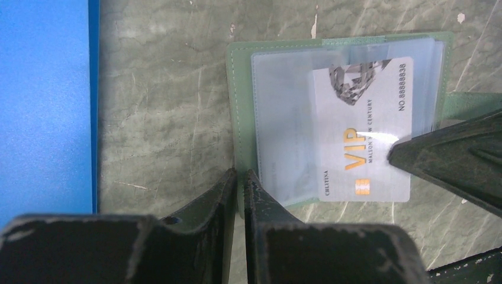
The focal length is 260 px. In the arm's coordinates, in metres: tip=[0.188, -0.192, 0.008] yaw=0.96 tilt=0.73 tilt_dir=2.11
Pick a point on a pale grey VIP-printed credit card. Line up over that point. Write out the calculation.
Pale grey VIP-printed credit card: pixel (363, 94)
Spot straight below the gripper: (237, 171)
Offset right in the picture ~ 0.071 m
Offset up in the picture ~ 0.046 m
Picture right, in the arm's axes = (cos(yaw), sin(yaw)) = (cos(0.96), sin(0.96)) = (0.574, 0.819)
Picture up, in the arm's axes = (-sin(yaw), cos(yaw)) = (-0.819, 0.574)
Move = offset right * picture right + offset up * picture up = 0.071 * (0.574, 0.819) + 0.046 * (-0.819, 0.574) = (0.003, 0.085) m
Target = tip + move = (0.188, -0.192) + (0.003, 0.085) = (0.191, -0.107) m
Distance to move = sqrt(0.003**2 + 0.085**2) = 0.085 m
Already lined up (within 0.02 m)? 0.085 >= 0.02, so no
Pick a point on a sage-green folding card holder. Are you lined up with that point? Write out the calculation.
Sage-green folding card holder: pixel (454, 105)
Spot straight below the gripper: (237, 171)
Offset right in the picture ~ 0.173 m
Offset up in the picture ~ 0.037 m
Picture right, in the arm's axes = (cos(yaw), sin(yaw)) = (cos(0.96), sin(0.96)) = (0.574, 0.819)
Picture up, in the arm's axes = (-sin(yaw), cos(yaw)) = (-0.819, 0.574)
Move = offset right * picture right + offset up * picture up = 0.173 * (0.574, 0.819) + 0.037 * (-0.819, 0.574) = (0.069, 0.163) m
Target = tip + move = (0.188, -0.192) + (0.069, 0.163) = (0.257, -0.029) m
Distance to move = sqrt(0.069**2 + 0.163**2) = 0.177 m
Lined up (within 0.02 m)? 0.177 >= 0.02, so no
